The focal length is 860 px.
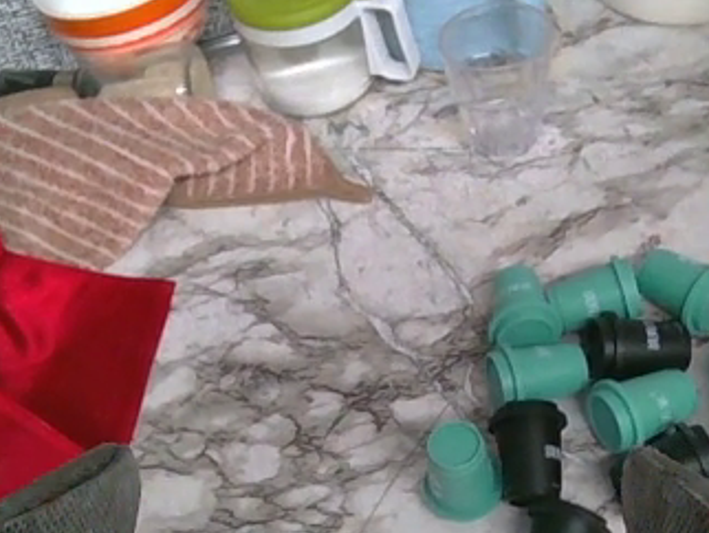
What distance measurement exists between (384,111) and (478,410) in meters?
0.233

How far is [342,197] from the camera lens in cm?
52.7

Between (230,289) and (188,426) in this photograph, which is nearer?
(188,426)

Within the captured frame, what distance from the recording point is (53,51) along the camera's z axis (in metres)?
0.682

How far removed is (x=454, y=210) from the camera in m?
0.506

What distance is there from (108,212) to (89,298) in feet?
0.175

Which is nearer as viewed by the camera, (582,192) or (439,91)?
(582,192)

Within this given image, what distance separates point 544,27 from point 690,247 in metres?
0.150

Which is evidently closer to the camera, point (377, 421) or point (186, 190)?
point (377, 421)

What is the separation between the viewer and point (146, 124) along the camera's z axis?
527 millimetres

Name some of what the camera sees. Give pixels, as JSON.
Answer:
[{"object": "clear glass", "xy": [496, 75]}]

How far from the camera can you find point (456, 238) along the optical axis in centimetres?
49.2

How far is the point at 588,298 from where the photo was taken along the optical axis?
41.7 centimetres

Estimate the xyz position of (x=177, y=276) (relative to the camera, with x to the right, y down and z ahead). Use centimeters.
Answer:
(-10.4, 0.7, 51.2)

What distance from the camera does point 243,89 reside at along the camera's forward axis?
1.991 ft

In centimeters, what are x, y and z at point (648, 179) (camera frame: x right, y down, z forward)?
(16.9, -4.9, 49.6)

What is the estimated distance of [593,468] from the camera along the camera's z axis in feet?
1.272

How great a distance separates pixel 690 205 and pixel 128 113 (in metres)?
0.329
